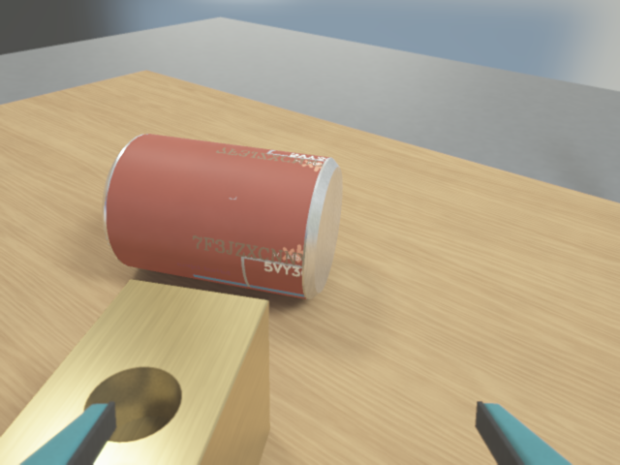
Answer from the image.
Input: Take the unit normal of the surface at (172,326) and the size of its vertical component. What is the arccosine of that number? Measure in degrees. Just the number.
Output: 0
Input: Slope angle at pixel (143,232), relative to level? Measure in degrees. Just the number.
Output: 82
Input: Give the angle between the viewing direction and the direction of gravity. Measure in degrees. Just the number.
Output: 58
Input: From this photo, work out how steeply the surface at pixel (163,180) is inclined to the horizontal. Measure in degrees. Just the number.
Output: 42
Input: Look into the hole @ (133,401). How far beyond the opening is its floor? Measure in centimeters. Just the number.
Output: 2.1
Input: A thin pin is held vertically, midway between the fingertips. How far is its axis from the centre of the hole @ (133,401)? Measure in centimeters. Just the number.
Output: 4.5
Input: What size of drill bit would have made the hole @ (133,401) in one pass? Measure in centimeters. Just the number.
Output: 2.5
